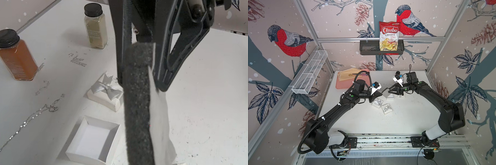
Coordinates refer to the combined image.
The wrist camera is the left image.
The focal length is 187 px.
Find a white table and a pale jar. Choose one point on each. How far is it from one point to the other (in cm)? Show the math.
White table: pixel (218, 92), depth ≈ 44.8 cm
Pale jar: pixel (95, 26), depth ≈ 47.2 cm
Gap in the image plane ≈ 33.8 cm
Depth gap = 47.2 - 44.8 = 2.4 cm
Straight-line distance = √(gap in the image plane² + depth gap²) = √(33.8² + 2.4²) = 33.9 cm
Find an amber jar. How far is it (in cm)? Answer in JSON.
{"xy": [15, 55], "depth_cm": 38.2}
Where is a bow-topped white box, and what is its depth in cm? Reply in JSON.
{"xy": [104, 91], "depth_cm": 40.5}
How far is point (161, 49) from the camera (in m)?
0.106
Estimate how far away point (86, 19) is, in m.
0.463
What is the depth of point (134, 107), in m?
0.081
